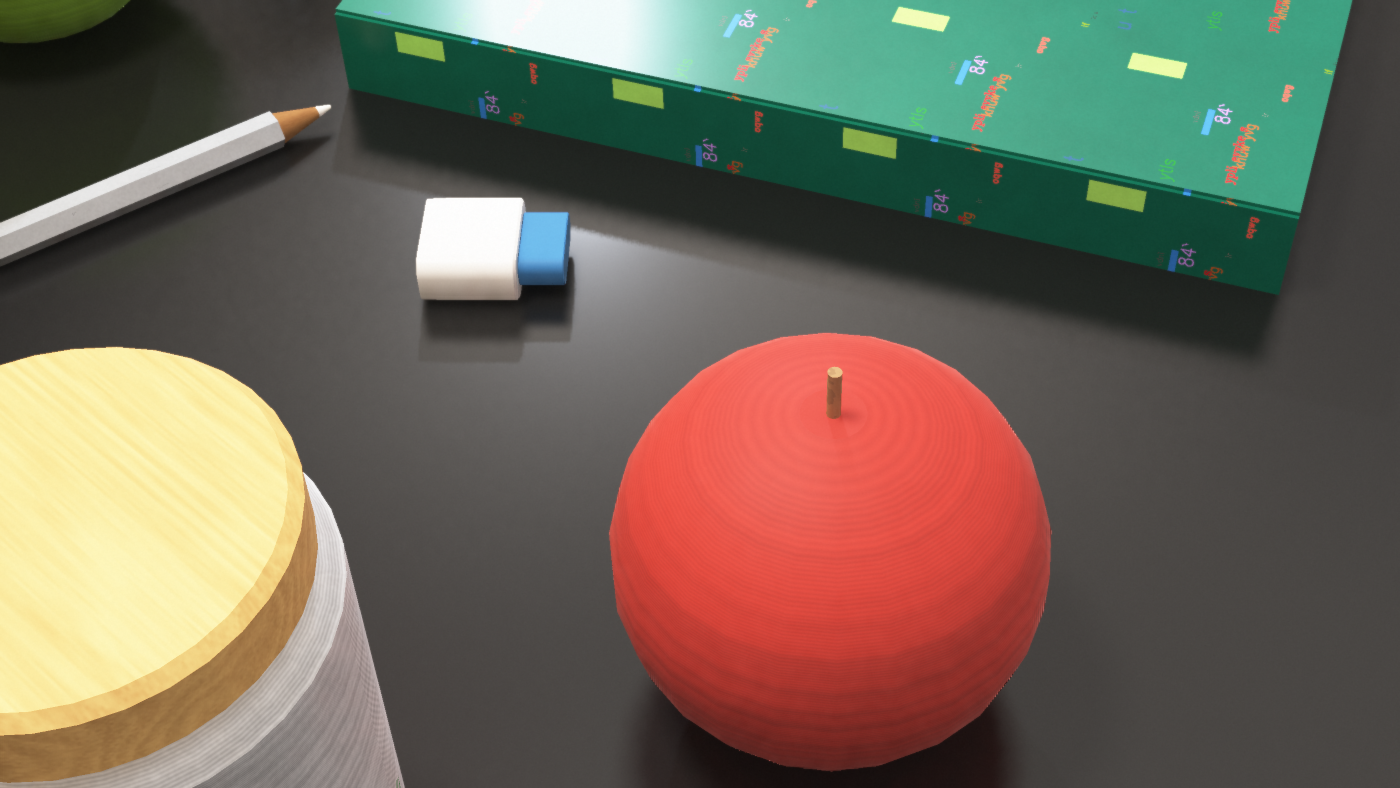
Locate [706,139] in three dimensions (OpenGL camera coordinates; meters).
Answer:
(0.002, 0.062, -0.487)

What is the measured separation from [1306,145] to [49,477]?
0.978 ft

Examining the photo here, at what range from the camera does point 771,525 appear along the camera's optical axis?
329 mm

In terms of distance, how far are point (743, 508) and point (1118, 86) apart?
19.2 centimetres

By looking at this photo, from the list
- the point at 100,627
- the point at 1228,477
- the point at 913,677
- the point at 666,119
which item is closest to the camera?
the point at 100,627

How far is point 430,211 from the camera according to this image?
0.466 m

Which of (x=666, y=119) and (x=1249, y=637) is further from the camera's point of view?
(x=666, y=119)

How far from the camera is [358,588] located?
0.408 metres

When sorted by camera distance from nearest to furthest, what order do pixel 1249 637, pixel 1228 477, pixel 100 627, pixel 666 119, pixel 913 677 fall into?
pixel 100 627, pixel 913 677, pixel 1249 637, pixel 1228 477, pixel 666 119

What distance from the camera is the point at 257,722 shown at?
272 millimetres

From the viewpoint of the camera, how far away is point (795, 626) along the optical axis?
1.075 feet

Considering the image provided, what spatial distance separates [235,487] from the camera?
0.276 metres

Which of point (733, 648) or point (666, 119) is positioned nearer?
point (733, 648)

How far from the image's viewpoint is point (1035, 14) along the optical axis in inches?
19.39

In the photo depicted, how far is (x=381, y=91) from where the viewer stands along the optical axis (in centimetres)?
51.6

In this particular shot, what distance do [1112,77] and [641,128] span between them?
0.375ft

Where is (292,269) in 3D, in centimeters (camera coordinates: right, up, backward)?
(-9.6, 2.9, -47.3)

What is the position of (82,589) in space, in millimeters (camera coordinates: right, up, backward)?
(-82, -26, -265)

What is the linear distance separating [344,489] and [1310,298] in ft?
0.728

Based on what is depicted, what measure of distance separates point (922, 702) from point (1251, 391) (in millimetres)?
142

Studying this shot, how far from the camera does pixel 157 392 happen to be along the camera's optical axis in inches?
11.38

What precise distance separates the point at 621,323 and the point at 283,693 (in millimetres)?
196
